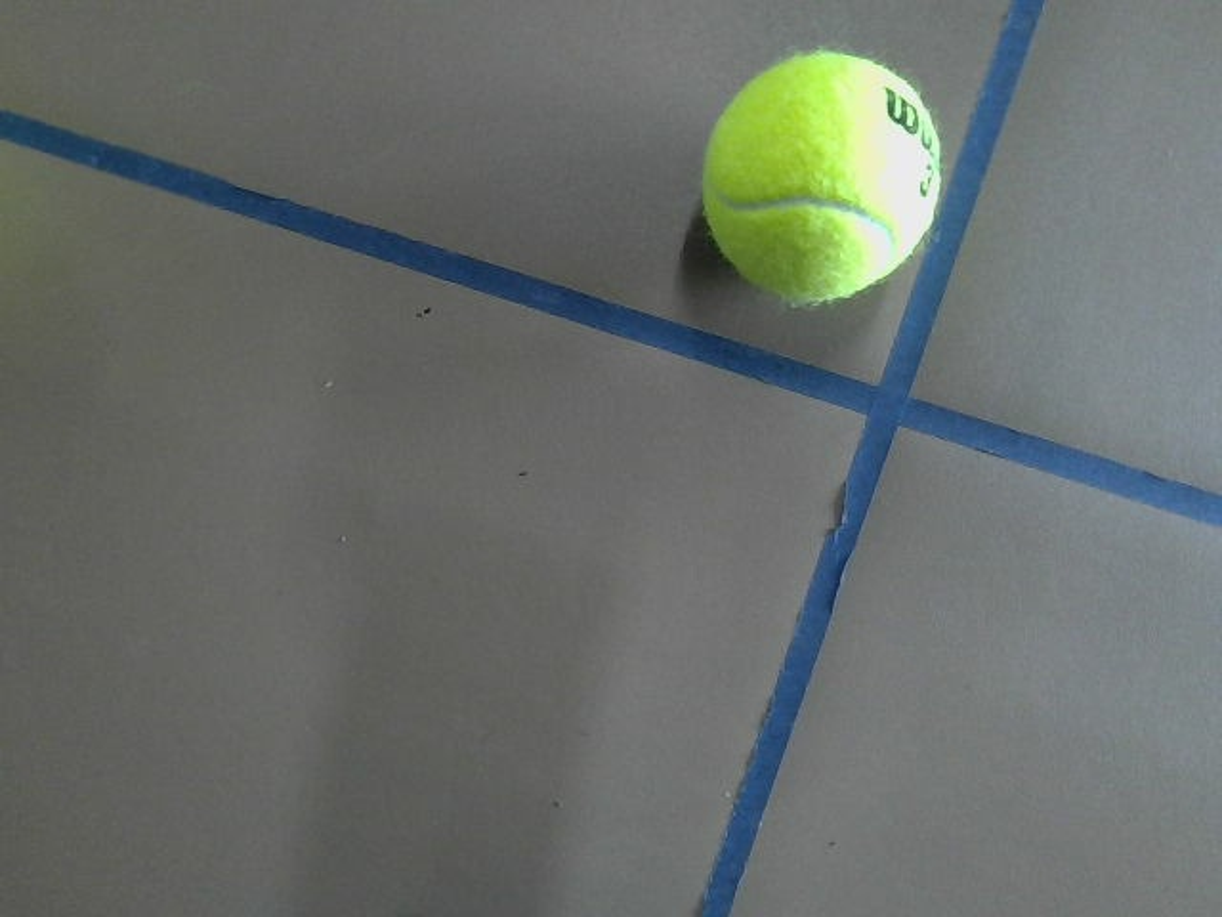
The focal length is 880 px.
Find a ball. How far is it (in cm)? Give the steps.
Pixel: (821, 161)
Edges: (710, 231), (931, 121)
Apparent size = √((931 - 710)² + (231 - 121)²) = 247 px
Physical size ≈ 6.6 cm
Depth = focal length · physical size / apparent size = 880 · 6.6 / 247 = 23.5 cm
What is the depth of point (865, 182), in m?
0.232
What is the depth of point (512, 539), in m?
0.305
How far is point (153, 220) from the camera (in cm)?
31.1
